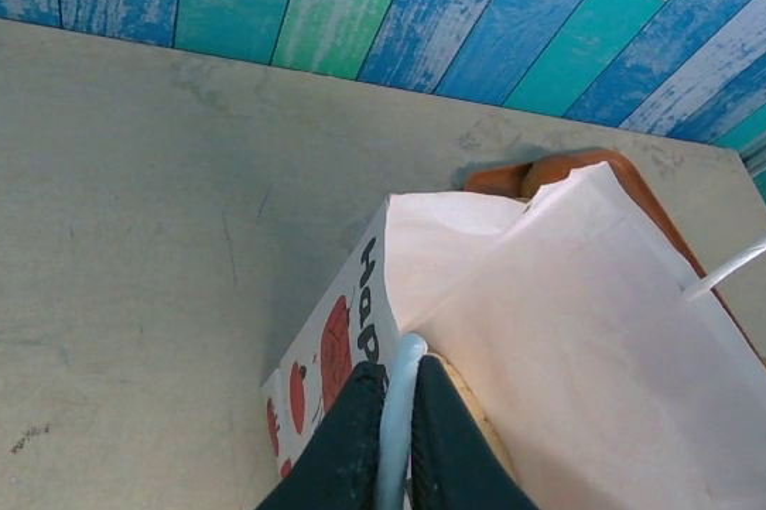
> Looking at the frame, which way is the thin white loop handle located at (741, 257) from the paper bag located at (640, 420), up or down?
Up.
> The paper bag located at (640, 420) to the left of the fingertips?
Nope.
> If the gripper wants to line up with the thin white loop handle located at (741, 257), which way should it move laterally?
Right.
